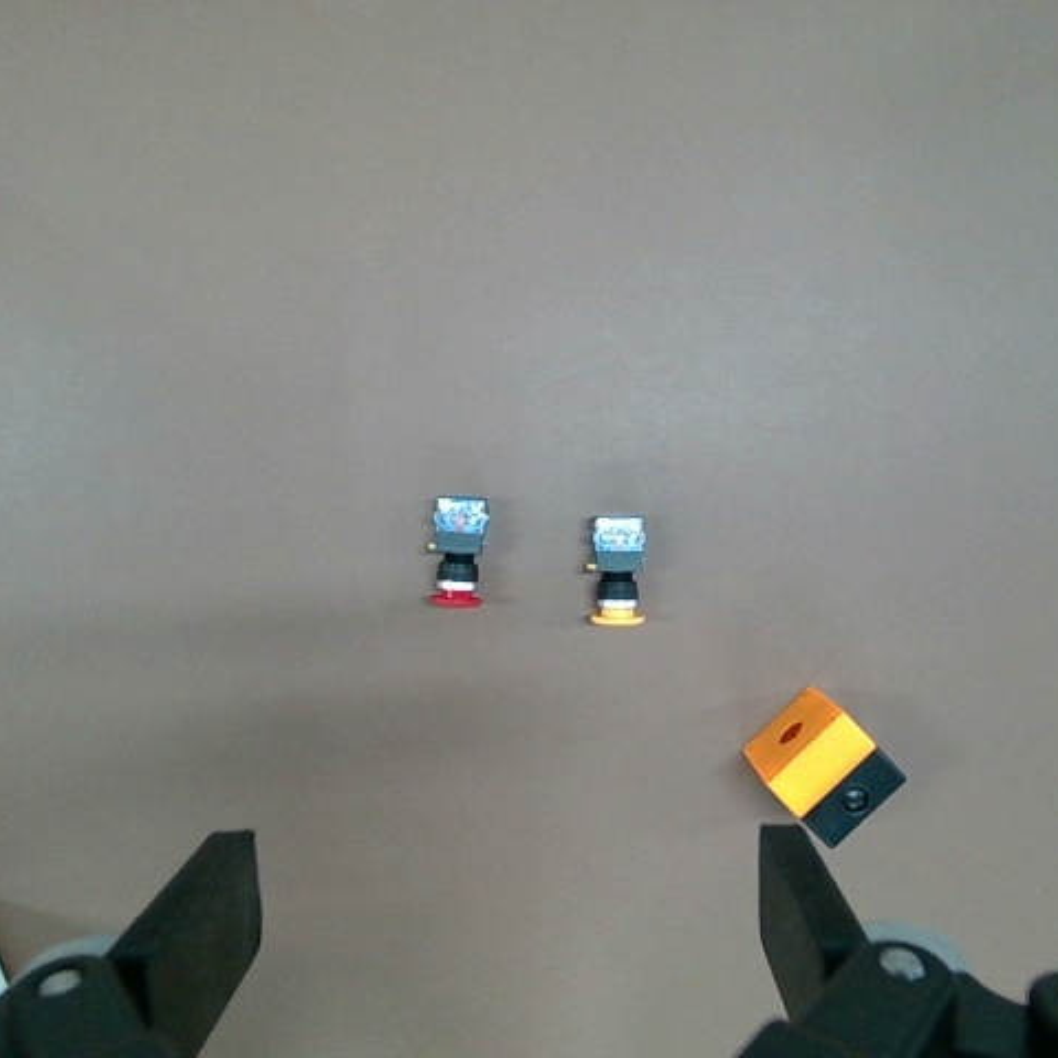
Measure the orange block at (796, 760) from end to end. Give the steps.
Real size ≈ 6.9 cm
Edges: (769, 786), (844, 715)
Size in the image = √((844 − 769)² + (786 − 715)²) = 103 px
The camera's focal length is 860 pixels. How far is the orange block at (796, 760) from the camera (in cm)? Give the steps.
Depth = focal length × real size / size in the image = 860 × 6.9 / 103 = 57.6 cm
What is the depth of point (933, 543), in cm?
62.7
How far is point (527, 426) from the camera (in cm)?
61.5
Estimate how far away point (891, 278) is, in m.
0.611
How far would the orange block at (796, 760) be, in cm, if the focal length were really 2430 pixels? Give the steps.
Depth = focal length × real size / size in the image = 2430 × 6.9 / 103 = 162.8 cm
